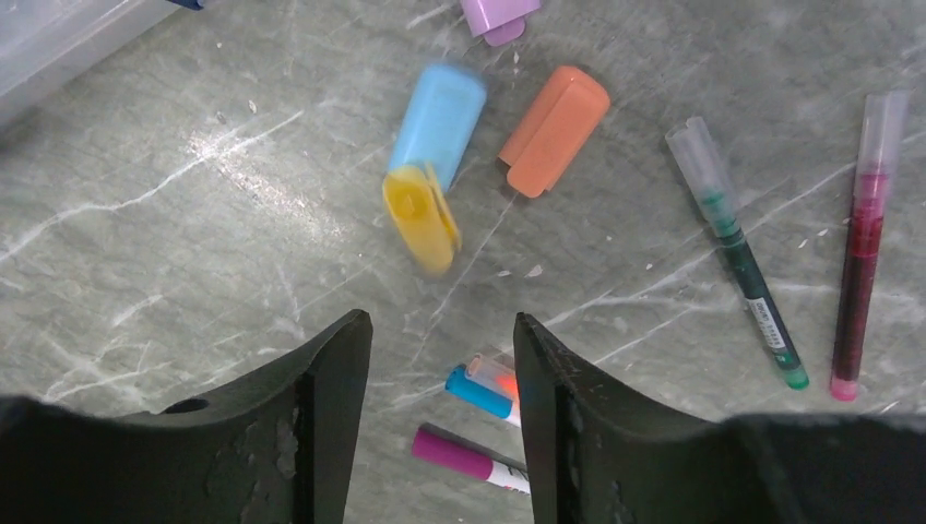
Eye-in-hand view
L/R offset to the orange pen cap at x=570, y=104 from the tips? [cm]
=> 4.2 cm right
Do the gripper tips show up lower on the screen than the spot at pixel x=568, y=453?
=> no
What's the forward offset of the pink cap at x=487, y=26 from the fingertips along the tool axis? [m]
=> 0.072 m
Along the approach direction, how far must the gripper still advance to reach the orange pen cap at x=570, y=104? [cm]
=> 6.2 cm
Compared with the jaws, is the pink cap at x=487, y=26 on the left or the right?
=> right
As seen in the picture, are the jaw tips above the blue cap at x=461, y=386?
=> yes
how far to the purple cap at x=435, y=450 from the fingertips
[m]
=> 0.100 m
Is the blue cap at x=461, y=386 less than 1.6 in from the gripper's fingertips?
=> no
